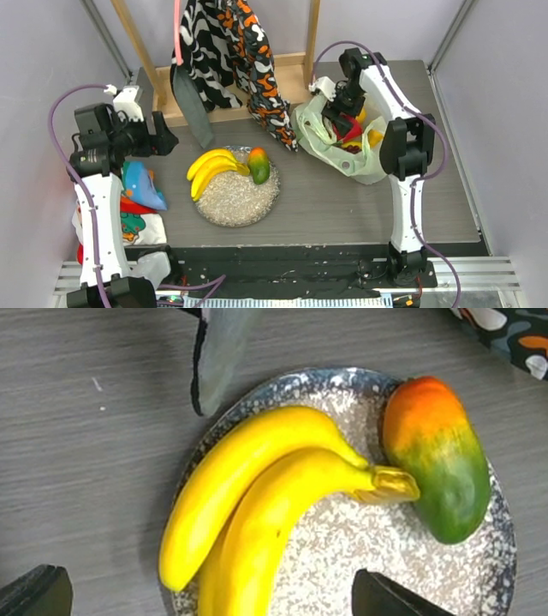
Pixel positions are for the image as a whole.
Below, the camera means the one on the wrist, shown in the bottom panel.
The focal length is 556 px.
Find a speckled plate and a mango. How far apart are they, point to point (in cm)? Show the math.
Speckled plate: at (482, 594), depth: about 43.1 cm
Mango: at (438, 451), depth: about 37.7 cm
Offset in the image plane: about 11.9 cm
Depth offset = 43.1 - 37.7 = 5.4 cm
Distance = sqrt(offset in the image plane^2 + depth offset^2) = sqrt(11.9^2 + 5.4^2) = 13.1 cm
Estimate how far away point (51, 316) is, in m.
0.384
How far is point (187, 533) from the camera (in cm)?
33.1
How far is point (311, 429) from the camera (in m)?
0.353
